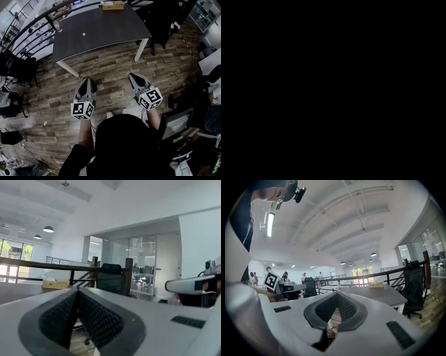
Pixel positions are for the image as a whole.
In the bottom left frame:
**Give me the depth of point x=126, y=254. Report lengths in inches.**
Roughly 211in.

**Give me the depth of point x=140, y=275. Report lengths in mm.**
Roughly 5071mm.

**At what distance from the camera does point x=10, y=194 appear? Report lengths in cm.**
Roughly 221cm.

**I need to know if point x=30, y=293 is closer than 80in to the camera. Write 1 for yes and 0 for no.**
1

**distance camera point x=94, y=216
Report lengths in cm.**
Roughly 366cm.

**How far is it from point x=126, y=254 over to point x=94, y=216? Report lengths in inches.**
Roughly 99in.

